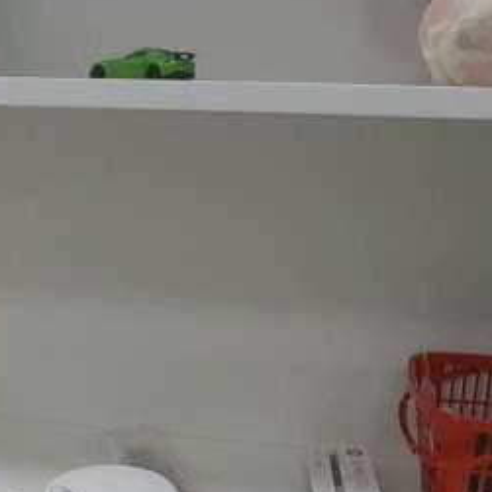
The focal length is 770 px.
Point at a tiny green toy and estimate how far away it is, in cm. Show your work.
Pixel: (149, 63)
Opposite edges: (99, 62), (195, 64)
Span in the image = sqrt((195 - 99)^2 + (64 - 62)^2) = 96 px
Real span ≈ 7.3 cm
Depth = focal length * real span / span in the image = 770 * 7.3 / 96 = 58.6 cm
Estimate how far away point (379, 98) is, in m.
0.463
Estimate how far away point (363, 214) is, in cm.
71.5
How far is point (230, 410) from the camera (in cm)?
79.2
